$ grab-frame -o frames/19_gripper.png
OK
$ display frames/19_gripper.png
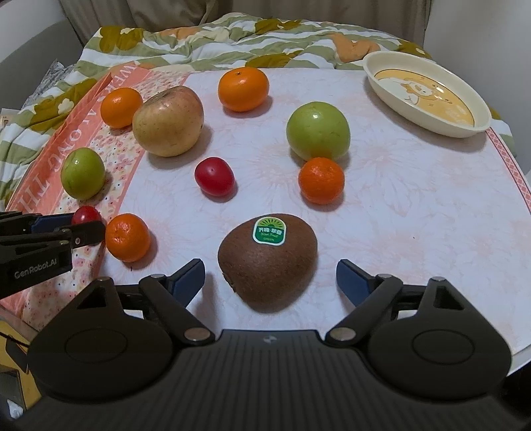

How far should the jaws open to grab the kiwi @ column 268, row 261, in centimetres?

6.1cm

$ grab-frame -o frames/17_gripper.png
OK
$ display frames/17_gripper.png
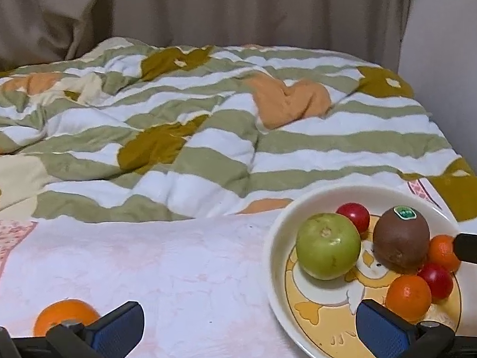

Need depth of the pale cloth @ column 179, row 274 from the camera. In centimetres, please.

29.9cm

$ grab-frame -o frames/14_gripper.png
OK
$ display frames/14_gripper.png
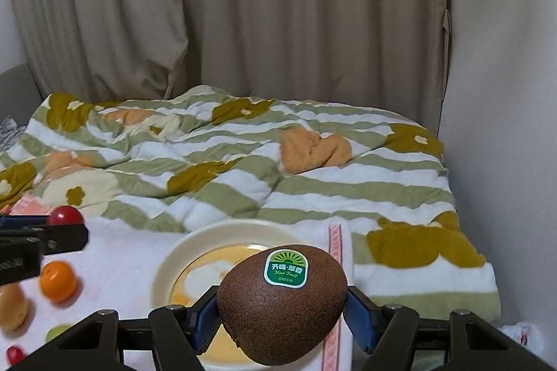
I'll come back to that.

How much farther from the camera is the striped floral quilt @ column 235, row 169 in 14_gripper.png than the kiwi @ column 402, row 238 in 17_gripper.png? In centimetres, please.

52.4cm

